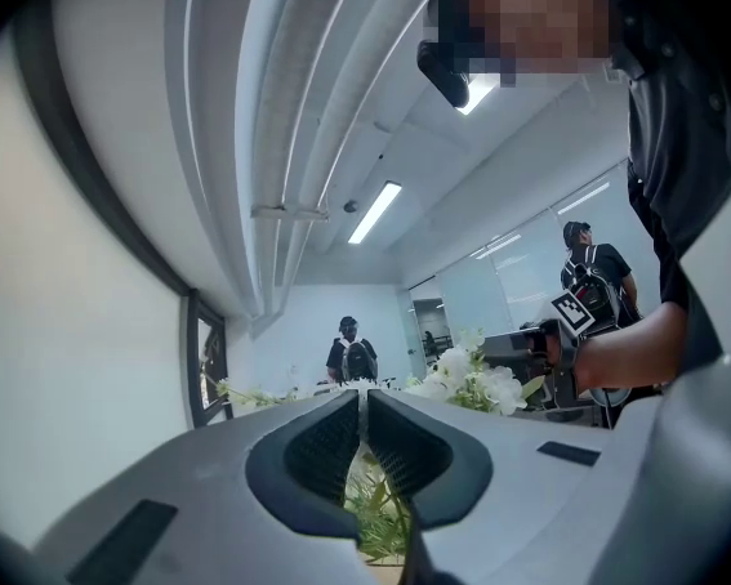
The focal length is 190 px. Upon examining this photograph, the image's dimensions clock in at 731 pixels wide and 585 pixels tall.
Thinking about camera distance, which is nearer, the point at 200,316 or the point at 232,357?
the point at 200,316

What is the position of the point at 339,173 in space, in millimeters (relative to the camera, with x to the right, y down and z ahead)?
(-290, -1393, 2055)

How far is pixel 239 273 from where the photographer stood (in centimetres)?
147.4

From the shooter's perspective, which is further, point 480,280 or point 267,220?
point 480,280

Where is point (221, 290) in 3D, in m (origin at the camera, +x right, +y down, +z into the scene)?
(-1.018, -0.017, 1.179)

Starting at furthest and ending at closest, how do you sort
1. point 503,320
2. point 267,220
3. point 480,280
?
point 480,280
point 503,320
point 267,220

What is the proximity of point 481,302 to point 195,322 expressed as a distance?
3.347 metres

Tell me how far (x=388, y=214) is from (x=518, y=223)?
1.929 m

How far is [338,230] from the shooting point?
3106 millimetres

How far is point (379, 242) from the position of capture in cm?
391.6

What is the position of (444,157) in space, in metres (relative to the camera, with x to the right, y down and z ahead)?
(1.026, -1.739, 2.148)

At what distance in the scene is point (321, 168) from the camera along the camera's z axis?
0.737 m

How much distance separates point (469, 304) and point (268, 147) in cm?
317.7

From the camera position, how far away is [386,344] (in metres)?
3.427

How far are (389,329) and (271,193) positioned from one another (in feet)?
10.325

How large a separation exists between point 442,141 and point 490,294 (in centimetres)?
214.4

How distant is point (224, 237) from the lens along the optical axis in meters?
1.015

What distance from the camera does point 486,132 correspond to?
175.9 cm

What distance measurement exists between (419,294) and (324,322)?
2.073 m

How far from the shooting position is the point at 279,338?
2.764 m

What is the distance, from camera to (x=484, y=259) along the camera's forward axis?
266.3cm

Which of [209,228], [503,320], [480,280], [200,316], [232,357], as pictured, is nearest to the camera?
[209,228]

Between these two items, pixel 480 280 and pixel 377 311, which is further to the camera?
pixel 377 311
